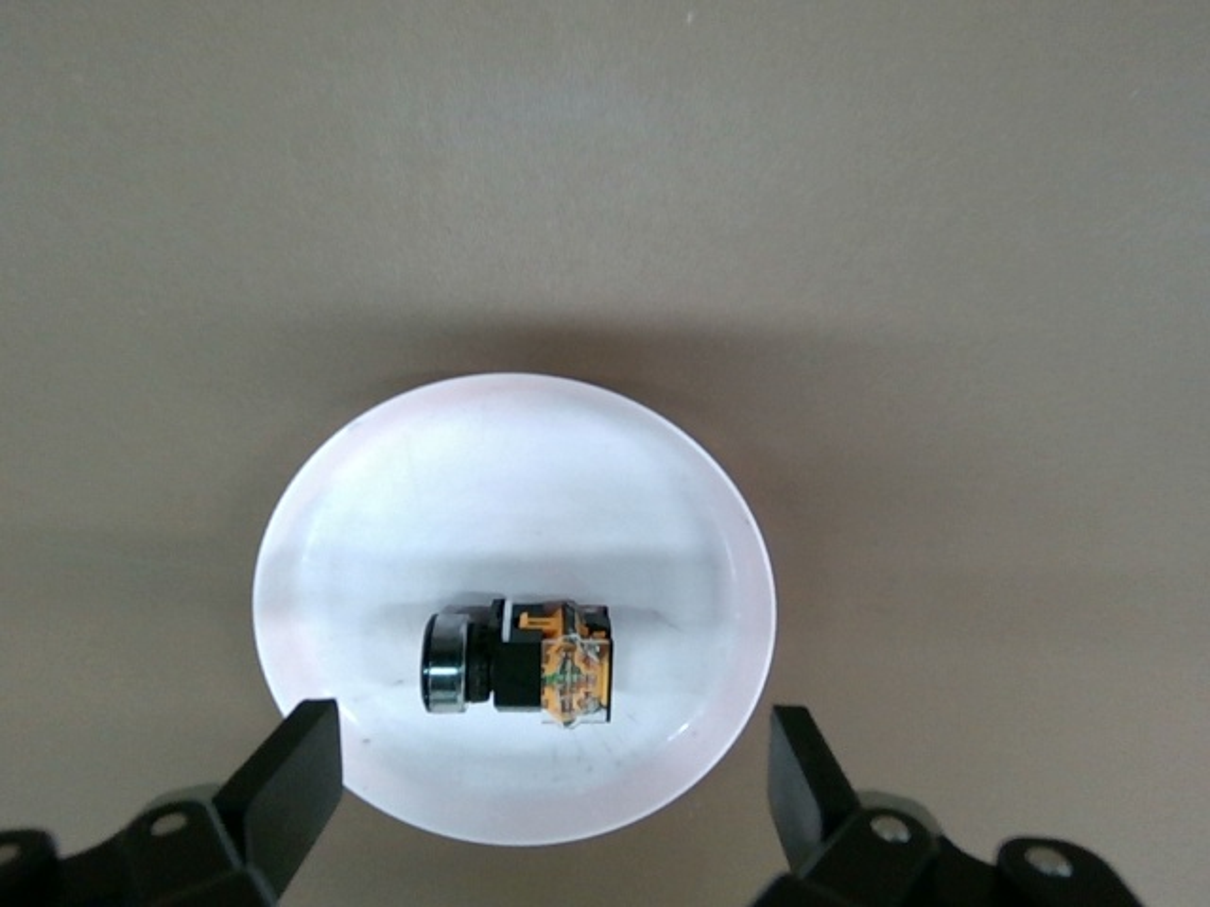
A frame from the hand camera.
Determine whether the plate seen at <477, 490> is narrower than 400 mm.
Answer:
Yep.
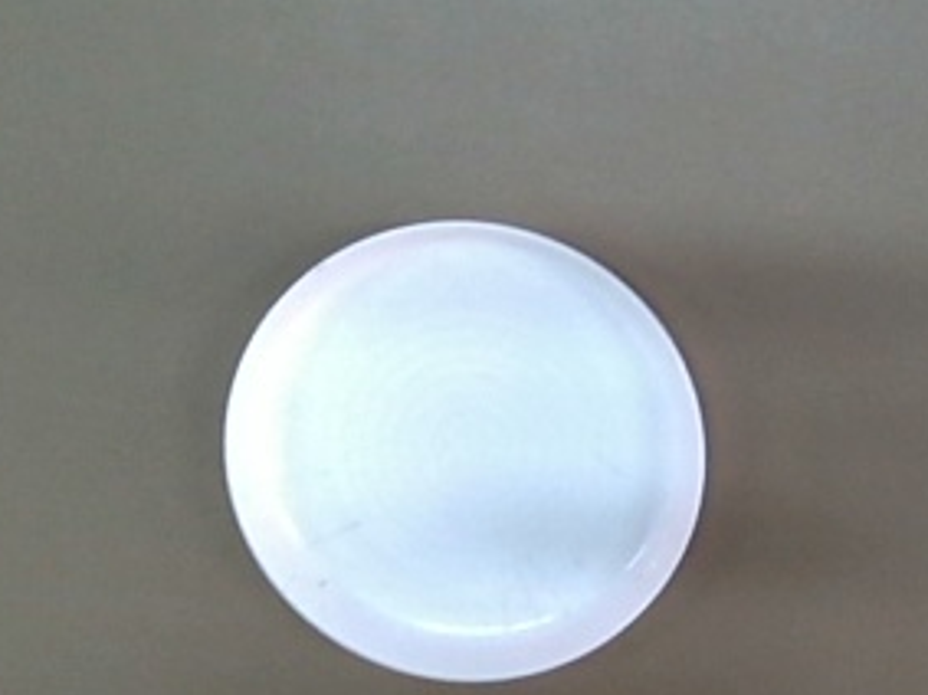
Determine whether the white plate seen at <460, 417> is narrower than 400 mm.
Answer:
Yep.
